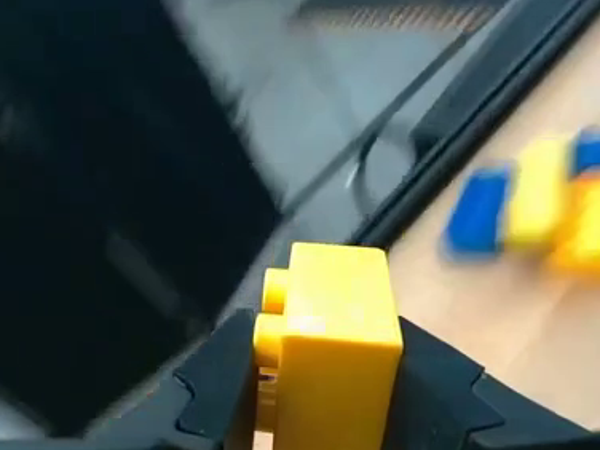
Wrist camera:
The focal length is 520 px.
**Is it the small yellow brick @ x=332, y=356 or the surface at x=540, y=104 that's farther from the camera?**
The surface at x=540, y=104.

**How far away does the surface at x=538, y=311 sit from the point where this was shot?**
That's 11.6 in.

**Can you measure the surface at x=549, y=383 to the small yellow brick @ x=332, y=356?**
Roughly 8.8 in.

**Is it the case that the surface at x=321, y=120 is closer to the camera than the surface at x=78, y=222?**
nope

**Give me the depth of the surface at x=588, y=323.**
About 11.0 in from the camera.

